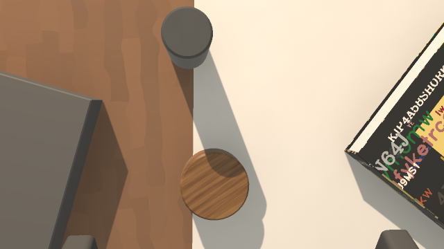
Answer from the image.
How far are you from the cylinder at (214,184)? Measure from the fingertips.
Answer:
0.116m
